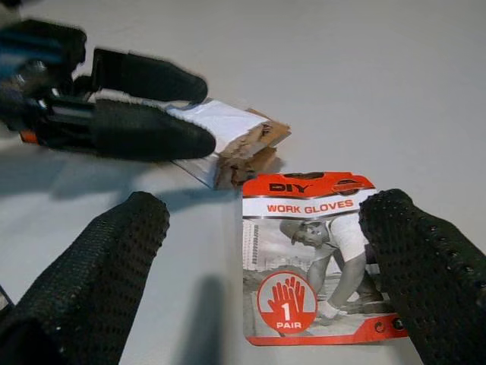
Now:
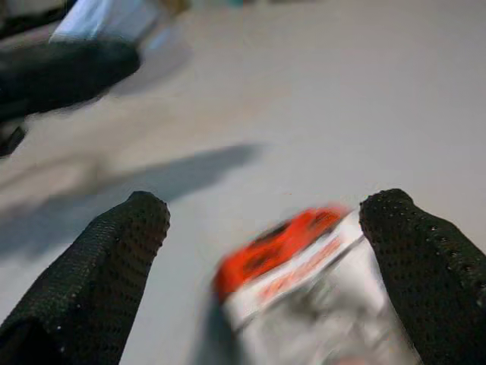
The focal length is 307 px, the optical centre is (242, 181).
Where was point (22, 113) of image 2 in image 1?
moved
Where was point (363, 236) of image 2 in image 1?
hidden
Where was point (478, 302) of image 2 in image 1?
on the gripper
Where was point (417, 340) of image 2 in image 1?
on the gripper
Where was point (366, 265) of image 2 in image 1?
hidden
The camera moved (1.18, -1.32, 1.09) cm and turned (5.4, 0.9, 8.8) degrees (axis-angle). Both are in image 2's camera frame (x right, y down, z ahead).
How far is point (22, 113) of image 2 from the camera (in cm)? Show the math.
Match in image 1: it moved, so can't triangulate
Depth by eye ≈ 12.9 cm
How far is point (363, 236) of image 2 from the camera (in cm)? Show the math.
Match in image 1: hidden, so can't triangulate
Depth by eye ≈ 12.8 cm
